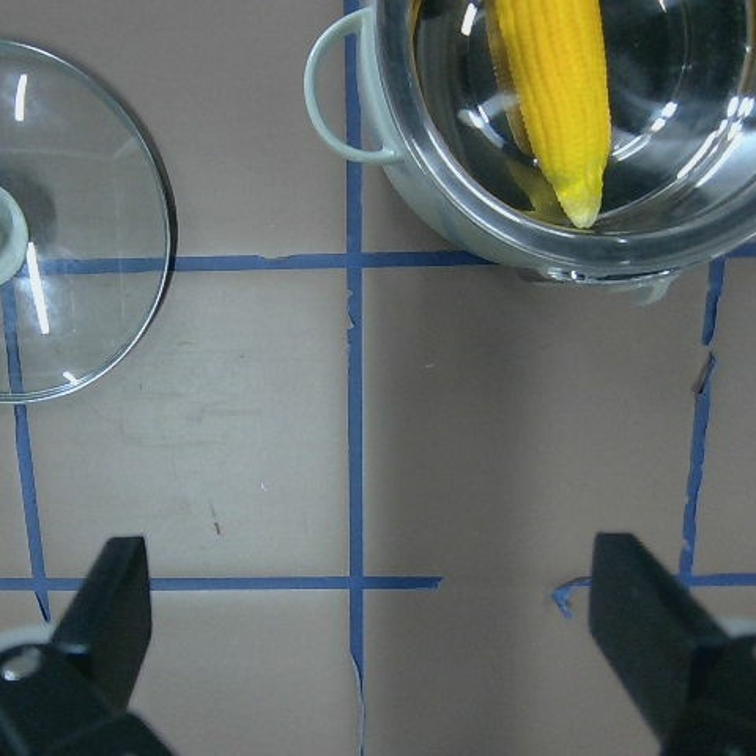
Prompt: Gripper needs to go left or right to reach the lid seen at (68, 300)? Tell me briefly.
Response: Left, no doubt.

Prompt: How far from the camera would you say the corn seen at (553, 95) is? Answer in a sentence.
Response: The corn seen at (553, 95) sits about 379 mm away.

Prompt: What advance is still needed to bring the fingertips level with the lid seen at (68, 300)? Tell me briefly.
Response: 351 mm.

Prompt: How far left/right must the TCP travel to sit in line with the corn seen at (553, 95)? Tell me briefly.
Response: Looks like 105 mm right.

